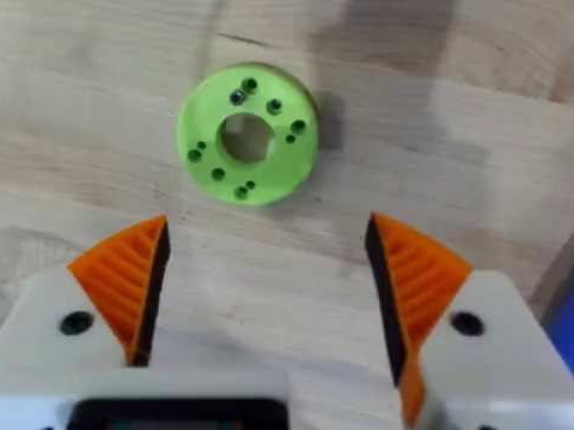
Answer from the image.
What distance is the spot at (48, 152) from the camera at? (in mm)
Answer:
303mm
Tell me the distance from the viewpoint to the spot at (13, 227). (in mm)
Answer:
333mm
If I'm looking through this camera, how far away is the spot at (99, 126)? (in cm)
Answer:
29.2cm
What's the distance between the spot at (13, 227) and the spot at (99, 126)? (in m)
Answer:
0.120m
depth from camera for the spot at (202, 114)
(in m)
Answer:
0.263m
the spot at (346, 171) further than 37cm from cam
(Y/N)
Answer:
N
